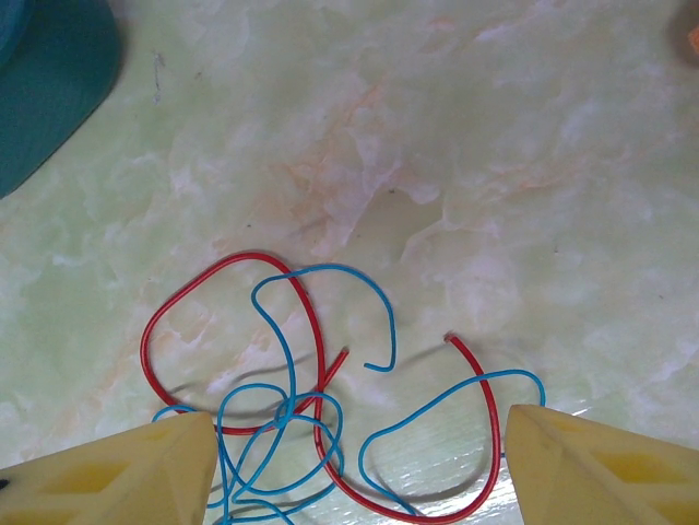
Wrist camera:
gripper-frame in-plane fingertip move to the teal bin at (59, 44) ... 12.5 cm to the left / 8.1 cm up
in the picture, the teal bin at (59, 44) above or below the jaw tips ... above
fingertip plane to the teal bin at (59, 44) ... 13.0 cm
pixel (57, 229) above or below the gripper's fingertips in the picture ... above
